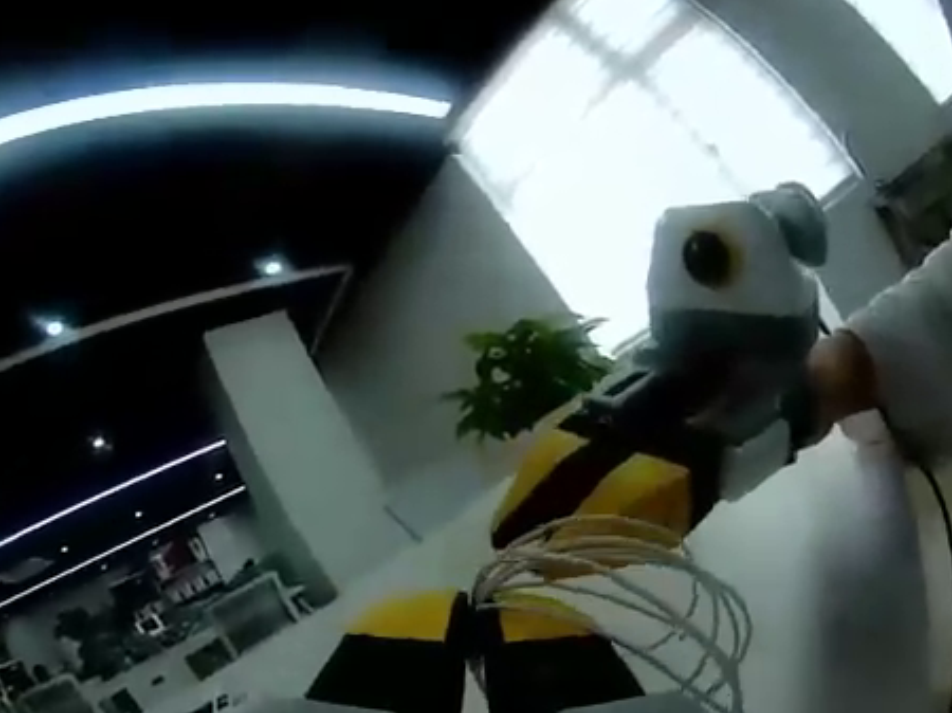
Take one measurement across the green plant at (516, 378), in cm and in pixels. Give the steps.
Physical size ≈ 34.9 cm
Opposite edges: (445, 399), (599, 354)
Size in the image = √((599 - 445)² + (399 - 354)²) = 160 px
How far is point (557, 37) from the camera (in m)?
1.79
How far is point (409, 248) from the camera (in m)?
3.00
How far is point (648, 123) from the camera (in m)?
1.72
